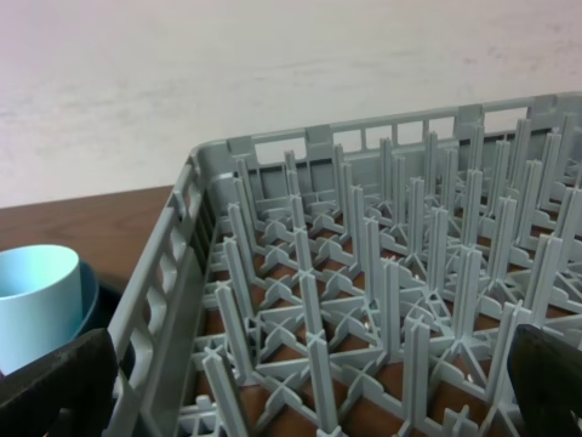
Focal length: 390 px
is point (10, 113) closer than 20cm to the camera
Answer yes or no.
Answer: No.
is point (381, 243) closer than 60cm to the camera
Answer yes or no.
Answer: Yes.
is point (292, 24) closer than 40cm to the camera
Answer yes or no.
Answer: No.
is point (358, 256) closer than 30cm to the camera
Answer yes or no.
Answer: No.
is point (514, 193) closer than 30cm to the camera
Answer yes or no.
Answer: No.
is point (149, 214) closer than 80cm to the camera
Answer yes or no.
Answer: Yes.
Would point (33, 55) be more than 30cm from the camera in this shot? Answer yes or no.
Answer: Yes.
